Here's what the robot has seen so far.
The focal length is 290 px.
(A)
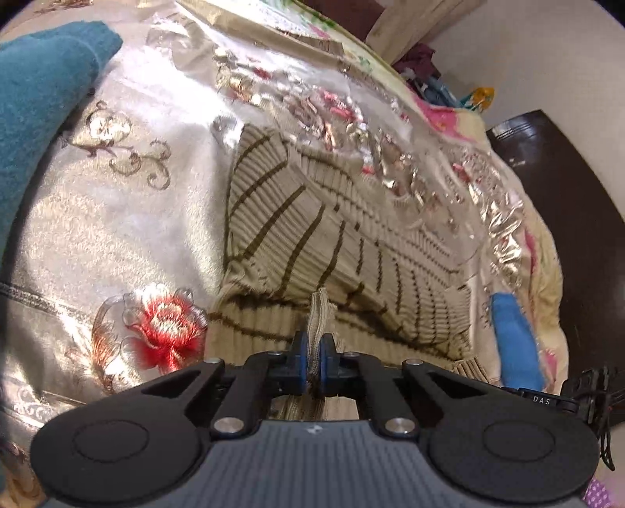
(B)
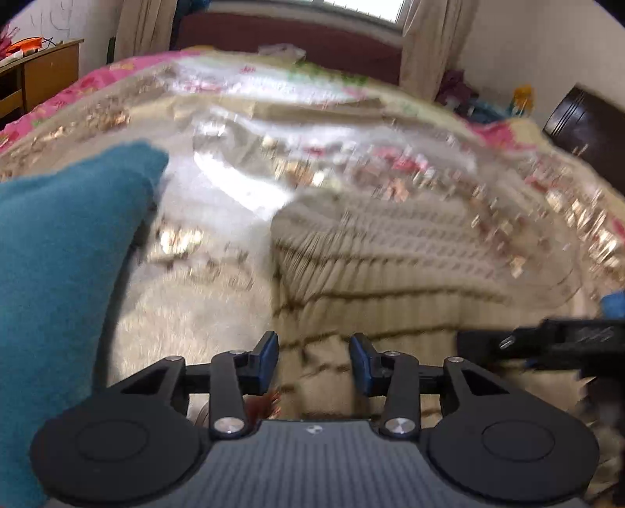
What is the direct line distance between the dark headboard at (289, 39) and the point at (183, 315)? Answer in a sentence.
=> As the crow flies, the dark headboard at (289, 39) to the point at (183, 315) is 2.067 metres.
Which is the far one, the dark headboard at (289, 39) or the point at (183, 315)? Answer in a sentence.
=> For the dark headboard at (289, 39) versus the point at (183, 315), the deeper object is the dark headboard at (289, 39).
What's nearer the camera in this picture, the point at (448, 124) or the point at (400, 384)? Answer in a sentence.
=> Comparing the point at (448, 124) and the point at (400, 384), the smaller distance from the camera belongs to the point at (400, 384).
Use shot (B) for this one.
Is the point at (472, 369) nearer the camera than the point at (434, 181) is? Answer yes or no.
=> yes
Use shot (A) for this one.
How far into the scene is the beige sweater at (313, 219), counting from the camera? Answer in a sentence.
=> The beige sweater at (313, 219) is at a depth of 0.227 metres.
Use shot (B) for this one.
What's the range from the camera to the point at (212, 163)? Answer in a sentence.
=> Looking through the camera, the point at (212, 163) is about 0.291 metres away.
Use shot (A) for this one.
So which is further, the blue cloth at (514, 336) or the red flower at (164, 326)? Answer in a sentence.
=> Checking the blue cloth at (514, 336) against the red flower at (164, 326), the farther from the camera turns out to be the blue cloth.
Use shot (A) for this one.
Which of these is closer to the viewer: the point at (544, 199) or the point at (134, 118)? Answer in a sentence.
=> Between the point at (544, 199) and the point at (134, 118), the lens is nearest to the point at (134, 118).
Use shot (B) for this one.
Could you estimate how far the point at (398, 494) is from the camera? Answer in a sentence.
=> Measured from the camera, the point at (398, 494) is 0.039 metres away.
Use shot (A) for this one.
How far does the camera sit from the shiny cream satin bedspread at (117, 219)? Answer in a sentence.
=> The distance between the camera and the shiny cream satin bedspread at (117, 219) comes out to 0.146 metres.
